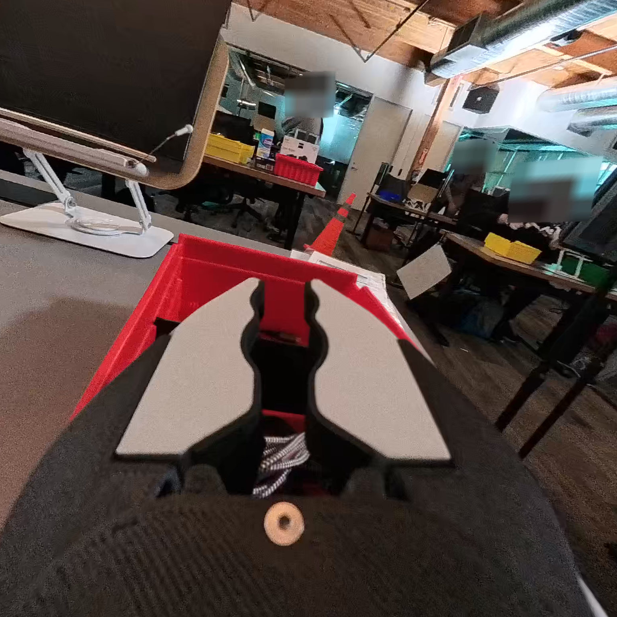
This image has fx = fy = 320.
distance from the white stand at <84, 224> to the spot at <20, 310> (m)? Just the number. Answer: 0.25
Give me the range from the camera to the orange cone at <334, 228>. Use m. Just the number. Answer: 3.21
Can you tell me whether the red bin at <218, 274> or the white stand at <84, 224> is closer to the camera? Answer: red bin
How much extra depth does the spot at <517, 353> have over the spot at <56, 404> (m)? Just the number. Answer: 2.48
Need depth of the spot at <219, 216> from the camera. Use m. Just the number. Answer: 3.64
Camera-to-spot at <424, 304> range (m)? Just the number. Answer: 2.75
